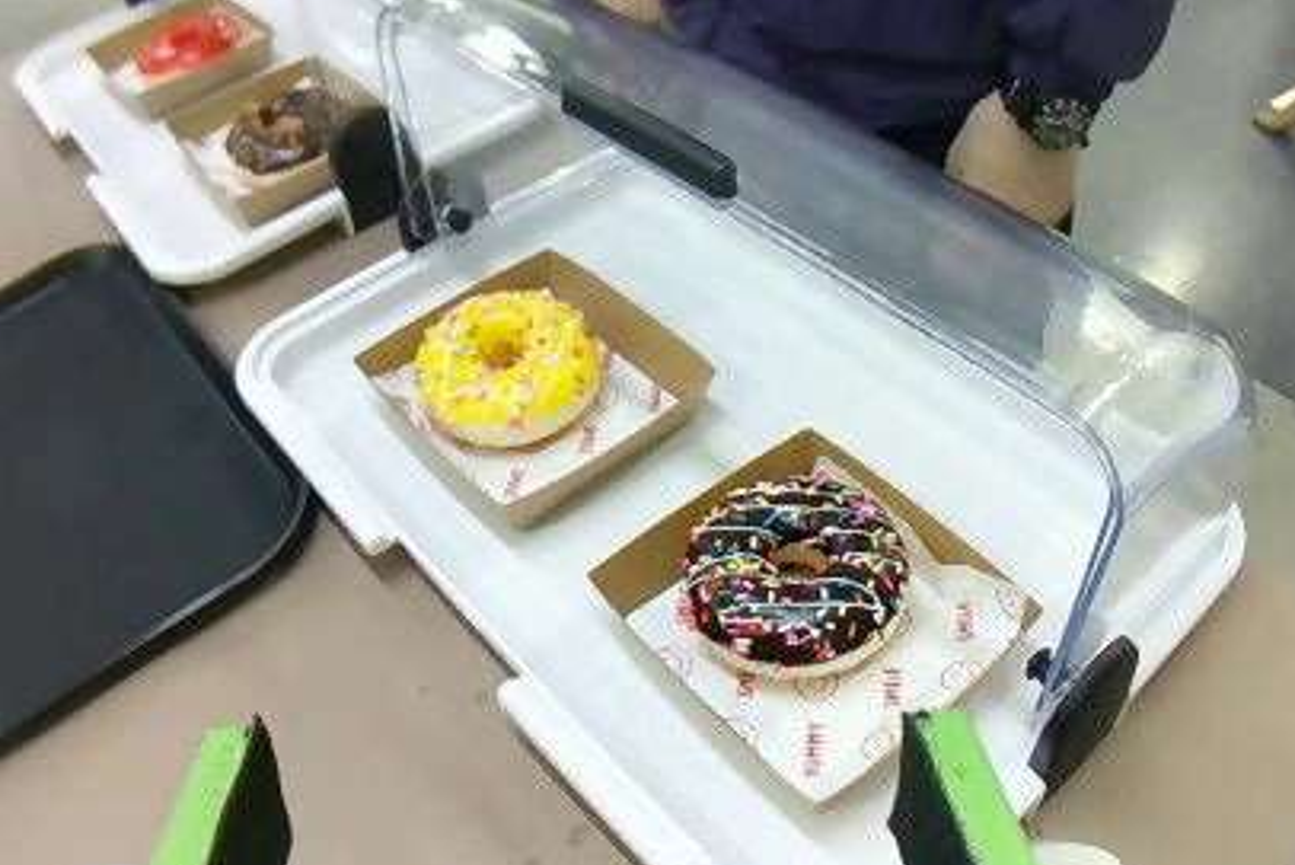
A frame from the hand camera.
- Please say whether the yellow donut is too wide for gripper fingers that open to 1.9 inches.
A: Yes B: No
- A
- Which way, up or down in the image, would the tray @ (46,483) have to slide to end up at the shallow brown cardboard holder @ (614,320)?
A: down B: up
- B
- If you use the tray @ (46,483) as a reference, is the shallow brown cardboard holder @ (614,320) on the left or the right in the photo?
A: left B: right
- B
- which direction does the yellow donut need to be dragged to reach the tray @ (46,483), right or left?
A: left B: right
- A
